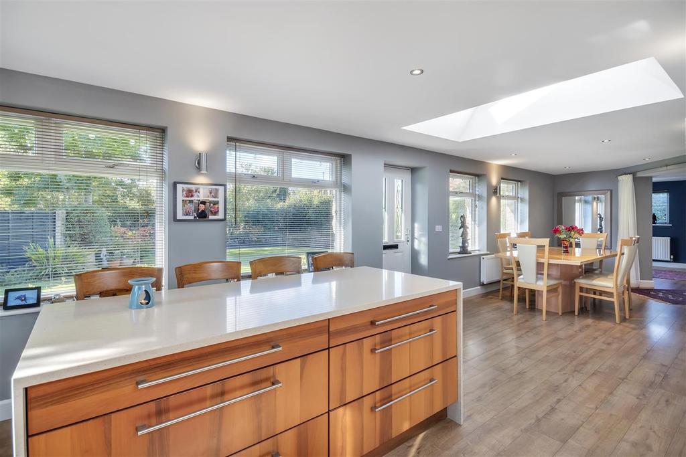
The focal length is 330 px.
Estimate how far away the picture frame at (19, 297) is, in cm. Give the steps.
Edge pixels: (3, 299), (41, 297)
Physical size ≈ 26.9 cm
Size in the image = √((41 − 3)² + (299 − 297)²) = 38 px
Distance = focal length × physical size / size in the image = 330 × 26.9 / 38 = 233.6 cm
